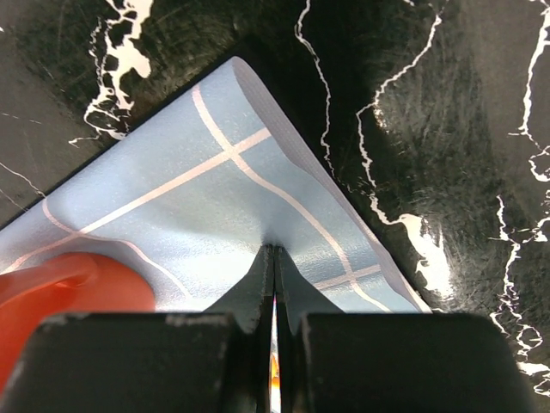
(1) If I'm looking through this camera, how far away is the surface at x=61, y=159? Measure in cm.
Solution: I'd estimate 12.7 cm.
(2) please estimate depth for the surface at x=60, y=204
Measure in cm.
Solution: About 13.7 cm from the camera.
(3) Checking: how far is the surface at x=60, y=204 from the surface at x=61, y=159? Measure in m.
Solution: Close to 0.021 m.
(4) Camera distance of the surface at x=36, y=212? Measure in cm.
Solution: Looks like 14.3 cm.
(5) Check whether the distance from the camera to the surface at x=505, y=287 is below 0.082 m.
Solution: no
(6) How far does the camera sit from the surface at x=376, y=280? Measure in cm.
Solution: About 15.0 cm.
